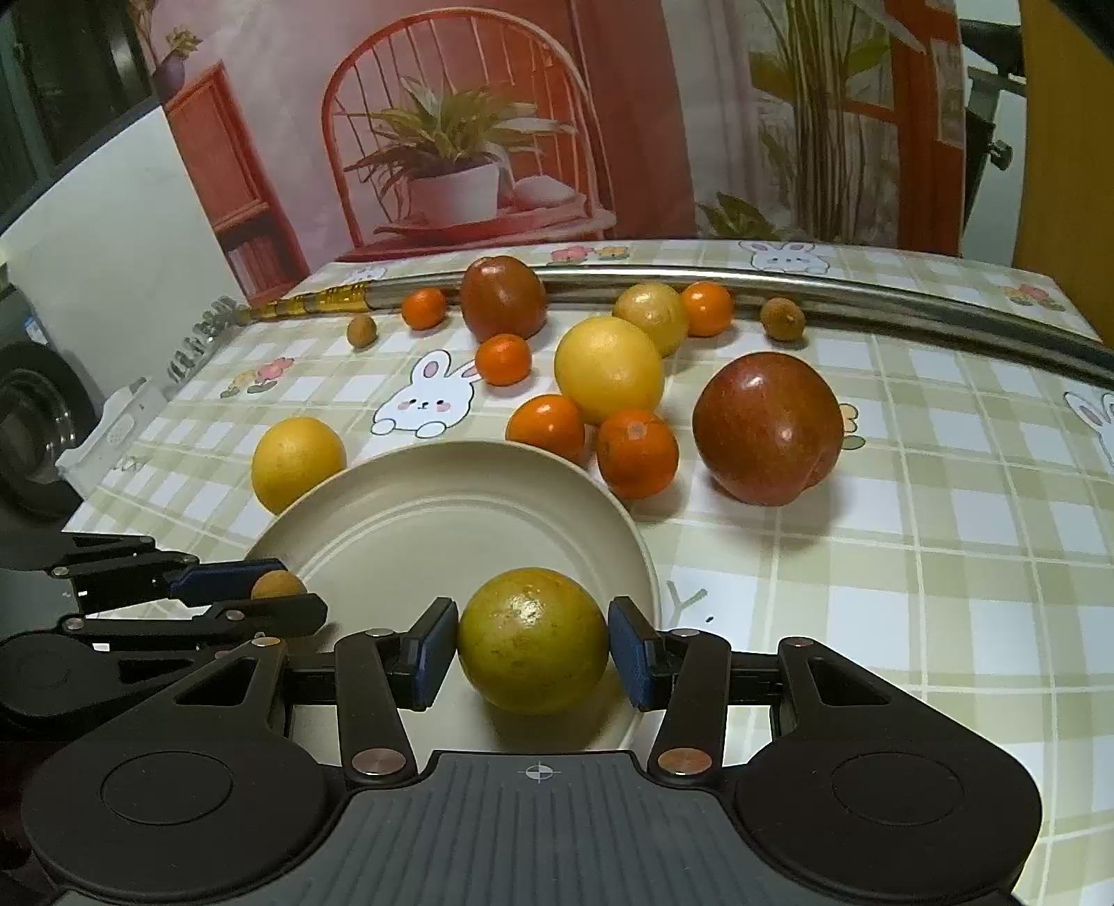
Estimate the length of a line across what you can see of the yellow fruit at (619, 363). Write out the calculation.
True size: about 5.1 cm
Opposite edges: (556, 380), (658, 354)
Size in pixels = sqrt((658 - 556)^2 + (380 - 354)^2) = 105 px
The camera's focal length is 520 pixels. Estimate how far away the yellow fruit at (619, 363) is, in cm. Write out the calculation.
Distance from the camera = focal length * true size / size in pixels = 520 * 5.1 / 105 = 25.3 cm
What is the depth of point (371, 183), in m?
0.657
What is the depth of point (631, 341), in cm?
24.0
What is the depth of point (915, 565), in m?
0.170
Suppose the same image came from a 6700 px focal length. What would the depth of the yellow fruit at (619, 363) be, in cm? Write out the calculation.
Distance from the camera = focal length * true size / size in pixels = 6700 * 5.1 / 105 = 325.4 cm
